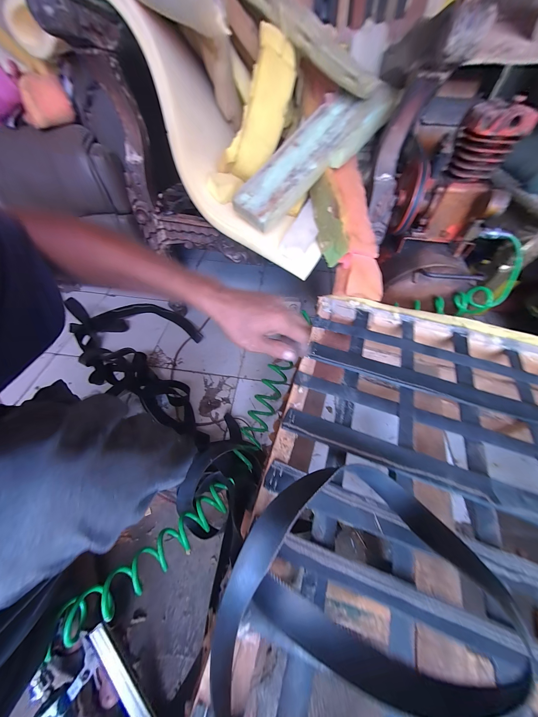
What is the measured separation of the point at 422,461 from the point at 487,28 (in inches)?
21.41

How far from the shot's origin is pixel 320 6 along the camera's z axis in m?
0.566

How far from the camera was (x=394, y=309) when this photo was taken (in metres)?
0.467

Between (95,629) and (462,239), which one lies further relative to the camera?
(462,239)

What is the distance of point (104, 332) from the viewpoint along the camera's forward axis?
78.0 cm

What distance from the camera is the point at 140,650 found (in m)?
0.400

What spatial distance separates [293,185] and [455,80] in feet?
1.785

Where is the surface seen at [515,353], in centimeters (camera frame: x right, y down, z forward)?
(45.5, -0.9, 42.2)

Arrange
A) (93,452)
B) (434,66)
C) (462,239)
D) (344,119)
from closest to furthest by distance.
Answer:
(93,452)
(434,66)
(344,119)
(462,239)

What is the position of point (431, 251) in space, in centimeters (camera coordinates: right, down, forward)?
(40.5, -26.8, 57.1)

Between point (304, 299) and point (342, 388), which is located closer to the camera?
point (342, 388)

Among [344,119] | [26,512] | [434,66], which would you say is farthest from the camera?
[344,119]

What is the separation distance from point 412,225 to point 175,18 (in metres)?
0.573

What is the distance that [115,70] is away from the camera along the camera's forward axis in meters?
0.399

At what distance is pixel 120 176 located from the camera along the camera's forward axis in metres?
0.587

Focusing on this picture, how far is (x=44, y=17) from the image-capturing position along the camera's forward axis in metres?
0.316

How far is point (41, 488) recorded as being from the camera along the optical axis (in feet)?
0.453

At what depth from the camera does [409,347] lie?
0.408m

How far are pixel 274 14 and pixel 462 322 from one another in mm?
637

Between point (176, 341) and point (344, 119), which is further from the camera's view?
point (176, 341)

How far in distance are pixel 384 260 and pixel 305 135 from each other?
356 millimetres

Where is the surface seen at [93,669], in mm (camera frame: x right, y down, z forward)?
(-264, 467, 344)

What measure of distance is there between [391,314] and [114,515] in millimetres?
504
